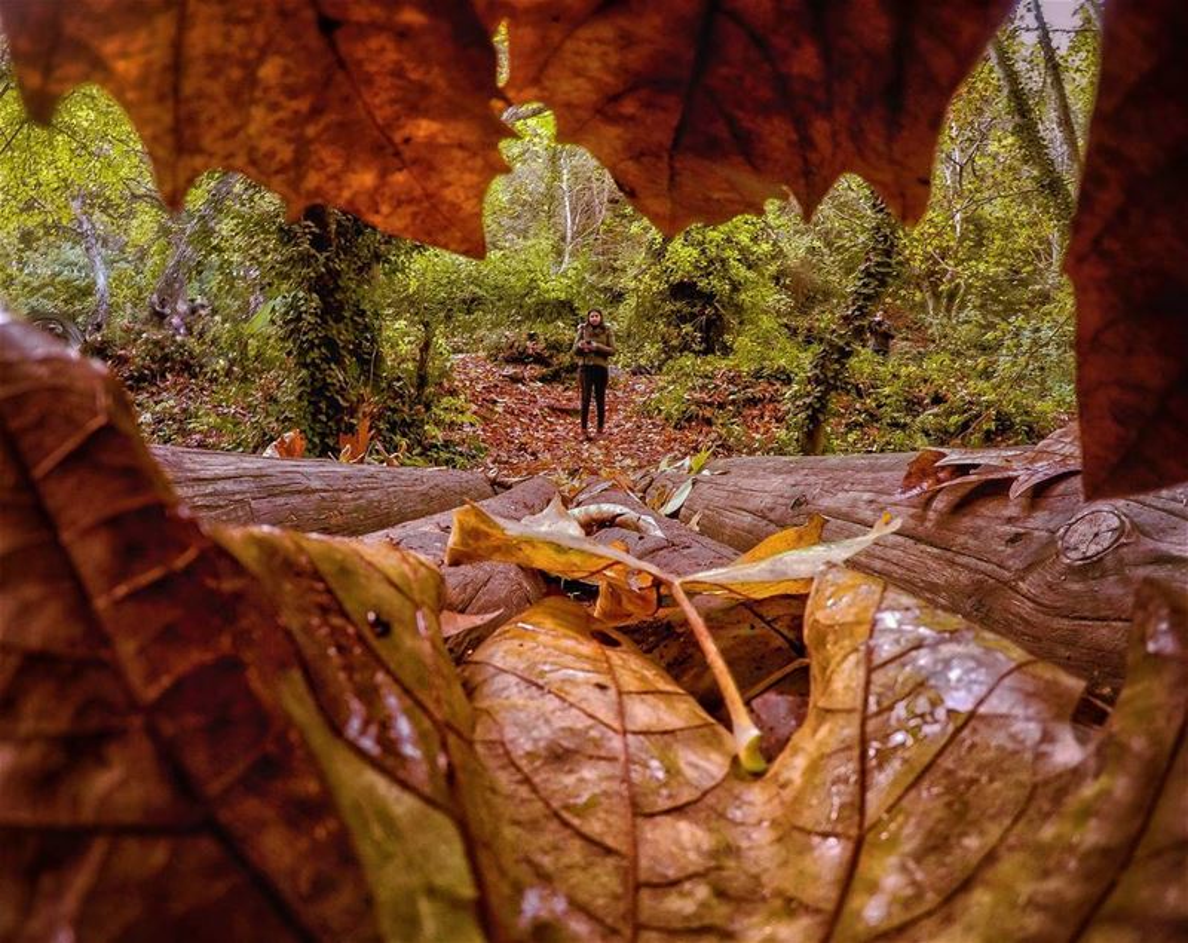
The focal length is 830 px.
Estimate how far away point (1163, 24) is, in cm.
31.9
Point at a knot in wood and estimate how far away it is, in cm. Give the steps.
Location: (1092, 533)
Endpoints: (1061, 553), (1124, 516)
Size in pixels = √((1124 − 1061)² + (553 − 516)²) = 73 px
Actual size ≈ 6.5 cm
Depth = focal length × actual size / size in pixels = 830 × 6.5 / 73 = 73.9 cm
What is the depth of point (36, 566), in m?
0.329
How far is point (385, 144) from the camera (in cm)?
40.1
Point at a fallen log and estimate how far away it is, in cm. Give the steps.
Location: (311, 490)
Endpoints: (165, 472), (489, 496)
Size in pixels = √((489 − 165)² + (496 − 472)²) = 325 px
Actual size ≈ 50.8 cm
Depth = focal length × actual size / size in pixels = 830 × 50.8 / 325 = 129.7 cm
